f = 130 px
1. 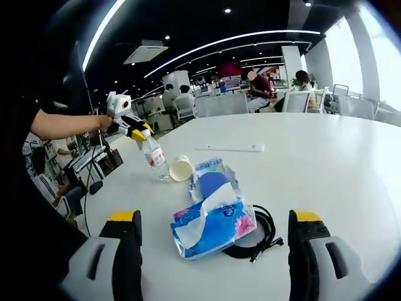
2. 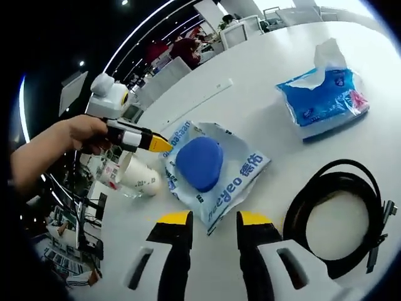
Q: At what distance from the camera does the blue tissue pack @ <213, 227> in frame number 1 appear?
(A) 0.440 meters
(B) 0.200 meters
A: (B) 0.200 meters
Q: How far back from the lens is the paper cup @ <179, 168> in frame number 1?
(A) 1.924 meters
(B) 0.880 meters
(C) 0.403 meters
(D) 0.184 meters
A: (C) 0.403 meters
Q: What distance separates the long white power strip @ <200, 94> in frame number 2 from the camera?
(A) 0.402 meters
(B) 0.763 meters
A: (A) 0.402 meters
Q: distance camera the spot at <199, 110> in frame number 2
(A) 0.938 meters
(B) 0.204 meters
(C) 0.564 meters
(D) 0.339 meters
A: (D) 0.339 meters
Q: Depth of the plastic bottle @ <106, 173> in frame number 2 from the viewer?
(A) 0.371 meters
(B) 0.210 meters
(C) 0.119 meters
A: (B) 0.210 meters
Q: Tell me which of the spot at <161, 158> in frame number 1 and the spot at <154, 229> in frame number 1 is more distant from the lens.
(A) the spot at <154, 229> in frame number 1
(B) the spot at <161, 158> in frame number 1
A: (B) the spot at <161, 158> in frame number 1
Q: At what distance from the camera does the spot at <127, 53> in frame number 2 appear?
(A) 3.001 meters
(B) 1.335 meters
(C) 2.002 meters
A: (A) 3.001 meters
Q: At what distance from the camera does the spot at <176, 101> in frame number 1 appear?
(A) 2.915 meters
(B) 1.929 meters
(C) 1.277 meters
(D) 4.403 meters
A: (A) 2.915 meters
